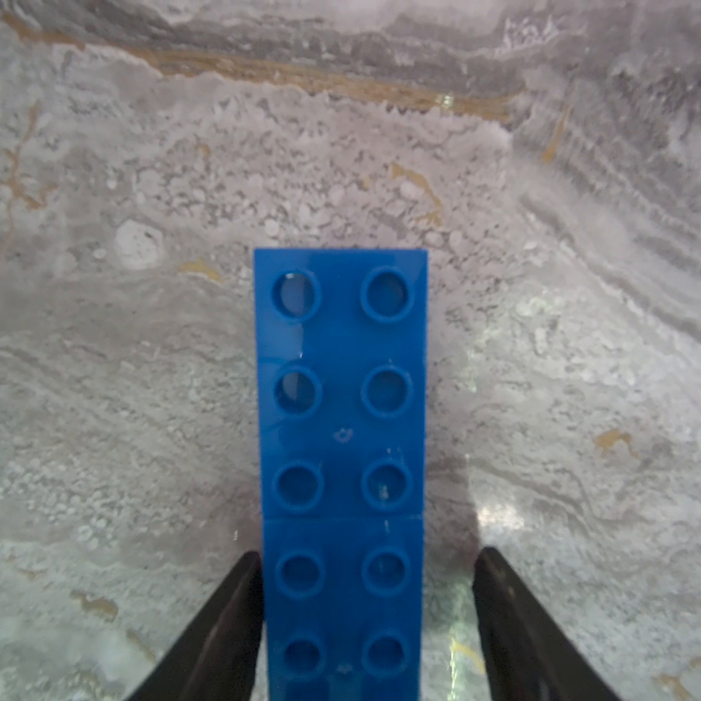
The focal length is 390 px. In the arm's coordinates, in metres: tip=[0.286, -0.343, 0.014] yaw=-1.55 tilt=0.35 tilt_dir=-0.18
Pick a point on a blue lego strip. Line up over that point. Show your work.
Blue lego strip: pixel (341, 424)
Spot straight below the gripper: (371, 567)
Error right in the picture ≈ -0.007 m
Error up in the picture ≈ 0.039 m
Picture right, in the arm's axes = (cos(yaw), sin(yaw)) = (cos(-1.55), sin(-1.55)) = (0.021, -1.000)
Picture up, in the arm's axes = (-sin(yaw), cos(yaw)) = (1.000, 0.021)
Move = error right × picture right + error up × picture up = -0.007 × (0.021, -1.000) + 0.039 × (1.000, 0.021) = (0.039, 0.008) m
Target = tip + move = (0.286, -0.343) + (0.039, 0.008) = (0.325, -0.335) m
Distance to move = √(0.039² + 0.008²) = 0.040 m
Lined up already (within 0.02 m)? 0.040 ≥ 0.02, so no
